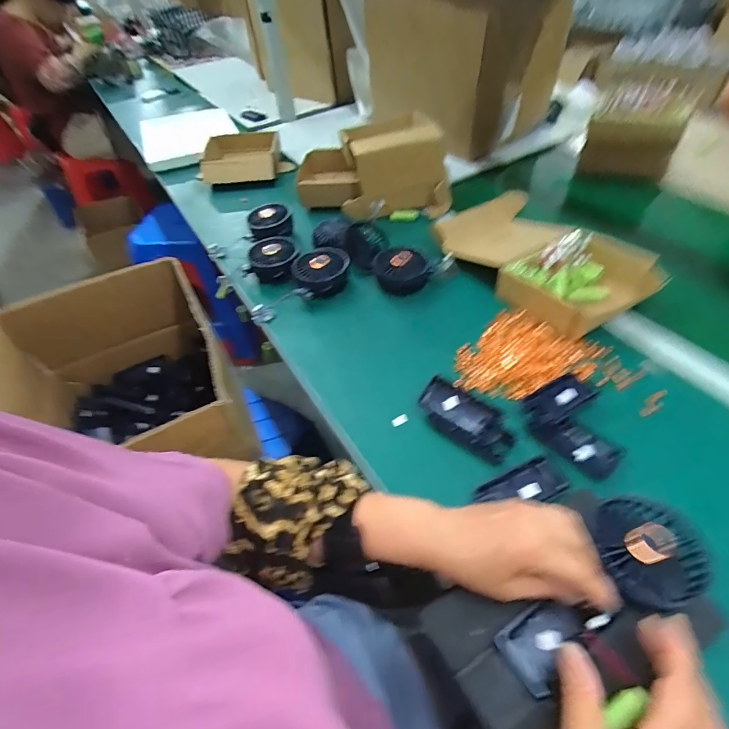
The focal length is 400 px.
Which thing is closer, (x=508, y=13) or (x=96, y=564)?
(x=96, y=564)

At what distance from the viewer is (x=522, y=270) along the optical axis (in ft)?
1.872

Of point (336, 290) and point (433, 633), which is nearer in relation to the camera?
point (433, 633)

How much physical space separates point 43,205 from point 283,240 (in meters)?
2.141

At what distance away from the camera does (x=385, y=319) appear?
624mm

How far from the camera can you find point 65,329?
0.639 m

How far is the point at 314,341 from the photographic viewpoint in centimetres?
61.9

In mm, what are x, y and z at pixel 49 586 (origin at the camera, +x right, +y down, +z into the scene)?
(-133, 94, 170)

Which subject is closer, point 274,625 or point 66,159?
point 274,625

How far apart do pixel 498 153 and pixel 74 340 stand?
950mm

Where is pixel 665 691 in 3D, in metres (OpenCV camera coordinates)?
(0.184, 0.200, 0.246)

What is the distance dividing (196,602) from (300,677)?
0.250 ft

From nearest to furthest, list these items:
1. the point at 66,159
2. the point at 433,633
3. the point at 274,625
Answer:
the point at 274,625 → the point at 433,633 → the point at 66,159

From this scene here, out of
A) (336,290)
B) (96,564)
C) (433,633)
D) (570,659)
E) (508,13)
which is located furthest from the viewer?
(508,13)

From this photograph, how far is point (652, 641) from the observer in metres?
0.272

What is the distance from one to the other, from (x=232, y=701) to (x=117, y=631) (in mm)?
66

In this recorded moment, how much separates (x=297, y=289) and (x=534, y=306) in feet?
1.149

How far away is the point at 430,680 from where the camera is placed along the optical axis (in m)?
0.547

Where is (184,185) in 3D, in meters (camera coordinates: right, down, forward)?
(-0.437, -0.435, 0.980)

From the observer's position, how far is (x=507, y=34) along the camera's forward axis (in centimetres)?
76.6

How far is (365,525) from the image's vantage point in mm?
336

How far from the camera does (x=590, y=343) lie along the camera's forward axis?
528mm

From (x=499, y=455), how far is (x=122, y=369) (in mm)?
672
